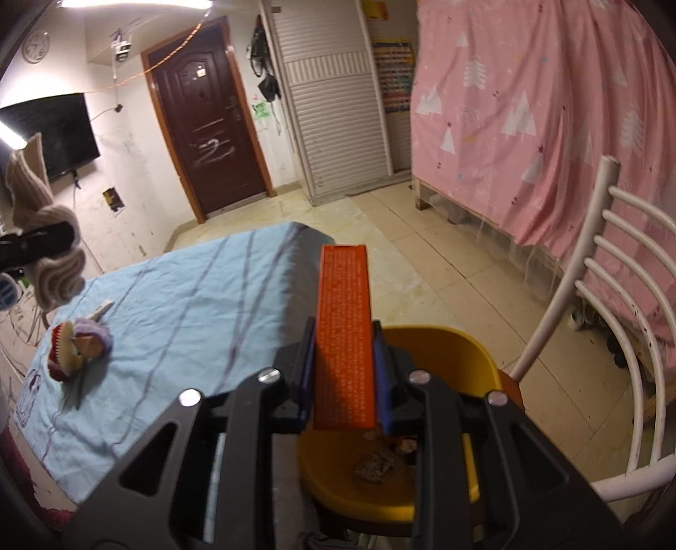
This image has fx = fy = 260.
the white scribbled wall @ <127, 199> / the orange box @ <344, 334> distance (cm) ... 232
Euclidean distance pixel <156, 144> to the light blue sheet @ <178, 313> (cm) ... 261
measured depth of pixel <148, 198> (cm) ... 188
